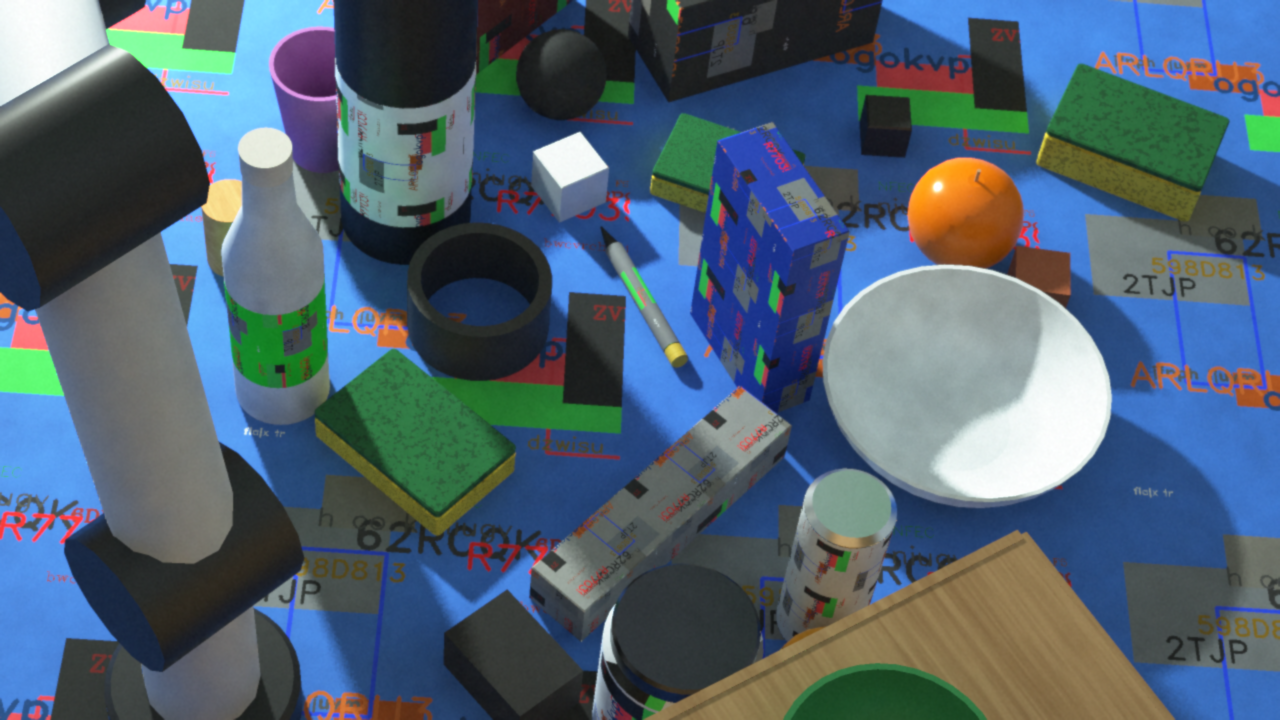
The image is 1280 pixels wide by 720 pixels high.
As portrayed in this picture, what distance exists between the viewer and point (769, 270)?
1427 millimetres

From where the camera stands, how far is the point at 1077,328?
152.6 cm

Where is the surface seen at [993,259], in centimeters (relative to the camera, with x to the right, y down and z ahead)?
(23.6, -6.7, 157.9)

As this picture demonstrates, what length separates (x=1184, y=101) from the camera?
65.78 inches

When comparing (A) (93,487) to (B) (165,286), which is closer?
(B) (165,286)

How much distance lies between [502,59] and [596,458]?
13.70 inches

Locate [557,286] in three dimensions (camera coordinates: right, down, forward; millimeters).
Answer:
(-55, -49, 1578)

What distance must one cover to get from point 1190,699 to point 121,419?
2.236ft

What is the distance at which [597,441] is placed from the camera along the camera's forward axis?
1.51m

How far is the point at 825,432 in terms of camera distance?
5.005ft

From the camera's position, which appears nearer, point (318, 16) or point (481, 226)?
point (481, 226)

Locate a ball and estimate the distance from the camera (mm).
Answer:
(561,74), 1617 mm

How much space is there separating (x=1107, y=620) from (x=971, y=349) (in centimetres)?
20.9

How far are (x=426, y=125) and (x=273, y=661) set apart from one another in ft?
1.14

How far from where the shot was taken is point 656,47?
1.67 meters

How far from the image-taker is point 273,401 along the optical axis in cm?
147.5

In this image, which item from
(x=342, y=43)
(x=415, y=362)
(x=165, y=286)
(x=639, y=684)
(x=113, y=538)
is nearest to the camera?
(x=165, y=286)

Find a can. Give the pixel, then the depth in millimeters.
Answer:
(836,550), 1326 millimeters

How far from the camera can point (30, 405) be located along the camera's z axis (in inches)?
58.63
